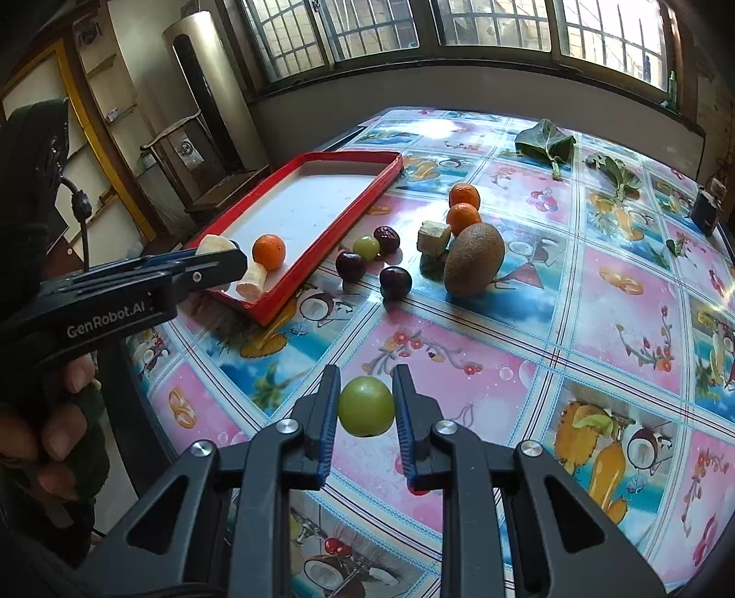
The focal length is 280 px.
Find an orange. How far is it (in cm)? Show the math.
Pixel: (269, 250)
Opposite edges: (260, 264), (279, 237)
Apparent span = √((279 - 260)² + (264 - 237)²) = 33 px
Real span ≈ 3.2 cm
Depth = focal length × real span / apparent span = 280 × 3.2 / 33 = 27.2 cm
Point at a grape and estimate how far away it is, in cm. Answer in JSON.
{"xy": [366, 410], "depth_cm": 9.6}
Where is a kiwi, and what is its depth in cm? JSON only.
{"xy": [476, 256], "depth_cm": 18.3}
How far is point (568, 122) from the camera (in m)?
0.750
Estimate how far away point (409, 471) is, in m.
0.065
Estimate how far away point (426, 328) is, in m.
0.201
